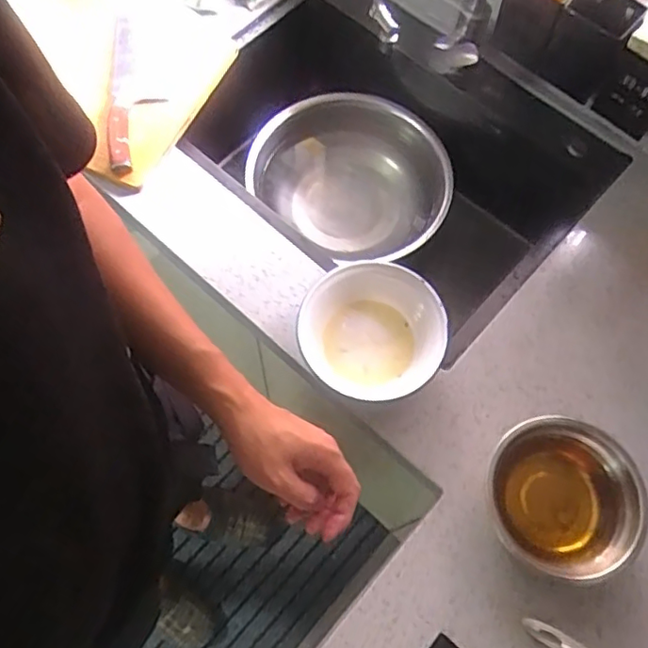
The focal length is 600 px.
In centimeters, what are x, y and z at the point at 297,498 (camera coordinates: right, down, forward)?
(-2.2, 14.6, 50.0)

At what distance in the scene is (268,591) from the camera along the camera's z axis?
132.2 cm

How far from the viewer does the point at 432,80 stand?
933mm

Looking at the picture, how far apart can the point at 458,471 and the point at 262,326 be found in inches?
11.60

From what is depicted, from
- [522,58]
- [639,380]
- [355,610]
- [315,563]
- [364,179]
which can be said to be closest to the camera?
[355,610]

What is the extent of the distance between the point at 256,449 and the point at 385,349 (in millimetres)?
299

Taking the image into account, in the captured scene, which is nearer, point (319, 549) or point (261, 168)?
point (261, 168)

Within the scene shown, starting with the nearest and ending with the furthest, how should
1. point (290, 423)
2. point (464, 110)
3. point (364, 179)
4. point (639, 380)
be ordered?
point (290, 423)
point (639, 380)
point (464, 110)
point (364, 179)

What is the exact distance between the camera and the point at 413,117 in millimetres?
1018

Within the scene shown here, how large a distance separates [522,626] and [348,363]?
34.3 cm

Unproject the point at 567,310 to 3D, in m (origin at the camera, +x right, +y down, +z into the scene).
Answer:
(0.325, -0.018, 0.801)

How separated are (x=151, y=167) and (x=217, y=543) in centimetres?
86.8

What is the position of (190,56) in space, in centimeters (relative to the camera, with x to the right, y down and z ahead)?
(-20.4, -41.0, 91.9)

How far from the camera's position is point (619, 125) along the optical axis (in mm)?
803

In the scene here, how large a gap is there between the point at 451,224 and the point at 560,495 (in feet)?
1.836

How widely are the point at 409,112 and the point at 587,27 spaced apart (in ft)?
1.144

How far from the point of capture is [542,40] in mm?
776

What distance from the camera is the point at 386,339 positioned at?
75.3 centimetres

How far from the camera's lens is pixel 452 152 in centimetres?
102.0

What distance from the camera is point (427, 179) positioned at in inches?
40.63

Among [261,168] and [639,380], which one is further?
[261,168]

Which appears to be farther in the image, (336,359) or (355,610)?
(336,359)

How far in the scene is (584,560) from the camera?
621 mm
